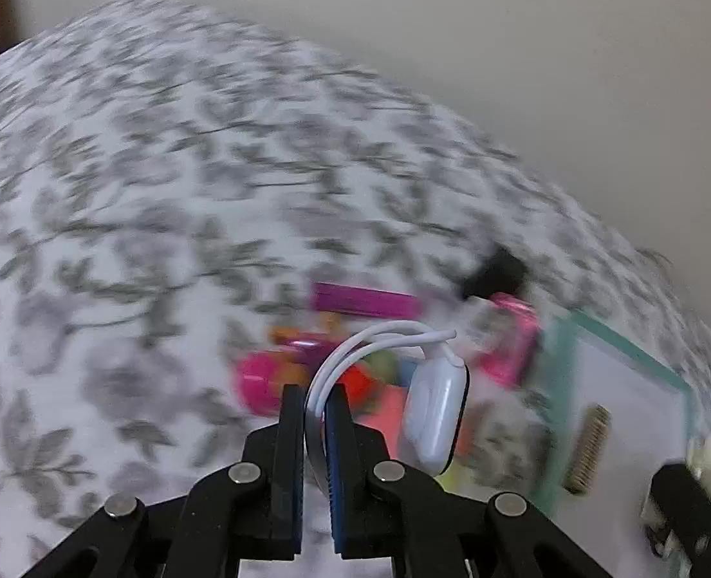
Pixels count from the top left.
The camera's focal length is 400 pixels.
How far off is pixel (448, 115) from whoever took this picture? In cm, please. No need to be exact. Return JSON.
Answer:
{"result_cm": 49}
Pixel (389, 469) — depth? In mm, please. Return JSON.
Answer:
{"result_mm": 79}
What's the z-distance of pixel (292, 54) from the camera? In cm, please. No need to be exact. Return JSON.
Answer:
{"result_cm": 47}
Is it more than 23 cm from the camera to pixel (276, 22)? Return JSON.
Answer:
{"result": true}
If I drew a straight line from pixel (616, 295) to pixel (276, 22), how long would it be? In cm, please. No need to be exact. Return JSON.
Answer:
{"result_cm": 62}
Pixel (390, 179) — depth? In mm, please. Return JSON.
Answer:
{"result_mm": 378}
